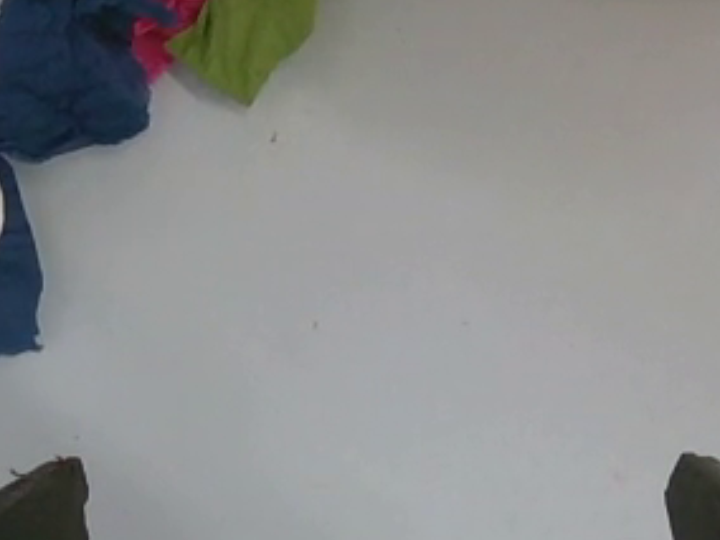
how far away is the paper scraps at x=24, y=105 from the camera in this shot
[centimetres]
36.9 centimetres
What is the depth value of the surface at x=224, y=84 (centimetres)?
36.3 centimetres
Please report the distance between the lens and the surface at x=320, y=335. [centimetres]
37.1 centimetres
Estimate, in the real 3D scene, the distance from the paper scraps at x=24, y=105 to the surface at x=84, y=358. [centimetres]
9.8 centimetres
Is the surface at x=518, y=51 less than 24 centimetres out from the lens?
no
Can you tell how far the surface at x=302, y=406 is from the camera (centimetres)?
37.2 centimetres
